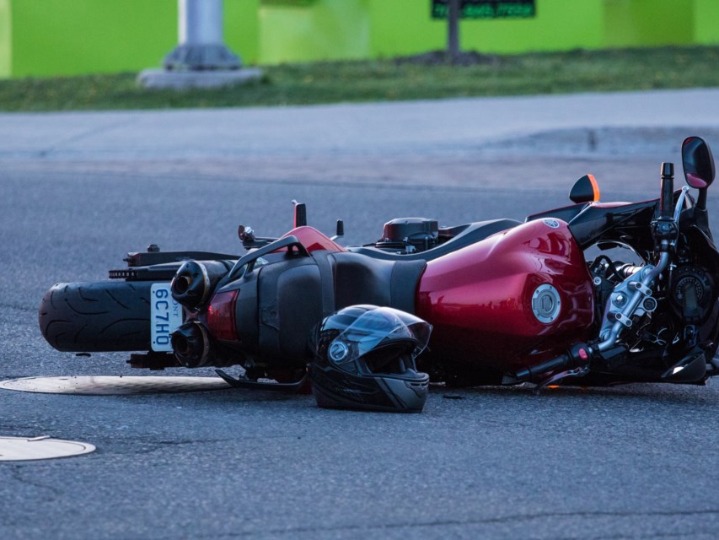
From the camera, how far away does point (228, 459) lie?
821cm

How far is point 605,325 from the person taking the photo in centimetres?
987

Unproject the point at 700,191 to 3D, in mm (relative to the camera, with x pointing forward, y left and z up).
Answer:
(9868, -1158, 268)

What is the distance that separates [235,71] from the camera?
4234 centimetres

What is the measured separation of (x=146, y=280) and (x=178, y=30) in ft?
146

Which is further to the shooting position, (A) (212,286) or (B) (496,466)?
(A) (212,286)

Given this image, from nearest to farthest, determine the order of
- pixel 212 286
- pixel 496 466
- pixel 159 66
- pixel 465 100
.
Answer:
pixel 496 466, pixel 212 286, pixel 465 100, pixel 159 66

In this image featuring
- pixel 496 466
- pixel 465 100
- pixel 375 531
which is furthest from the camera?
pixel 465 100

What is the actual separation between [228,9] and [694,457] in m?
46.2

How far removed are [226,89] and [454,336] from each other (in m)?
30.9

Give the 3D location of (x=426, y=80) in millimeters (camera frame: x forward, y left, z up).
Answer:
(43157, -990, 2815)

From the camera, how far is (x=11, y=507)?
7222 millimetres

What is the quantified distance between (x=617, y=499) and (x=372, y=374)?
193cm

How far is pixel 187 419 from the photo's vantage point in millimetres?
9273

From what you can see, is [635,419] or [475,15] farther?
[475,15]

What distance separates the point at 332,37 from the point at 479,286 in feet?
158

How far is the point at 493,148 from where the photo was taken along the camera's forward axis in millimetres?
29126

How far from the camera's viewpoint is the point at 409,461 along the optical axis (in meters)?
8.19

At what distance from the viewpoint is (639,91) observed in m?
38.7

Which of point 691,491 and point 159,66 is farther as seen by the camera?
point 159,66

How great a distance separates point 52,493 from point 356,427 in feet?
5.78

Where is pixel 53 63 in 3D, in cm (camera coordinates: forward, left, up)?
(5206, 549, 370)

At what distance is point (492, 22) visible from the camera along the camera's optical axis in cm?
5772
